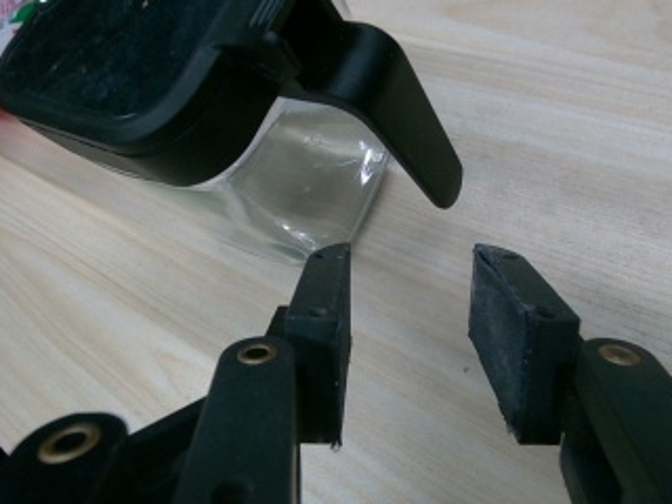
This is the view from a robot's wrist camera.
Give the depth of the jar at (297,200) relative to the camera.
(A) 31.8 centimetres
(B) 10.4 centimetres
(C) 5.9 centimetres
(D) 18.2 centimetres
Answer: (D)
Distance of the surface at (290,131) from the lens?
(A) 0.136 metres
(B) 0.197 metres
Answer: (B)
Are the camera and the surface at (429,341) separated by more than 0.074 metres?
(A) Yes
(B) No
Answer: (A)
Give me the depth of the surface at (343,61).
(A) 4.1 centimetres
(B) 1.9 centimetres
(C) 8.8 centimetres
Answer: (C)
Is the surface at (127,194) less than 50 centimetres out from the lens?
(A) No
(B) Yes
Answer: (B)
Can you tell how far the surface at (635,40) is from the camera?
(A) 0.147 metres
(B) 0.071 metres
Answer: (A)
